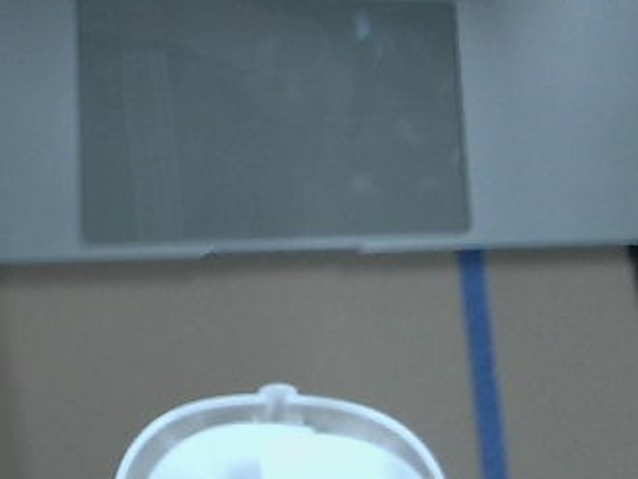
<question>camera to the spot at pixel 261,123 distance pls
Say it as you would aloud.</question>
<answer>three hundred eight millimetres</answer>
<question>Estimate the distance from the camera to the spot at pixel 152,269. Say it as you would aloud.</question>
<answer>two hundred ninety-six millimetres</answer>
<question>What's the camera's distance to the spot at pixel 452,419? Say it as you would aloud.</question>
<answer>three hundred twenty-one millimetres</answer>
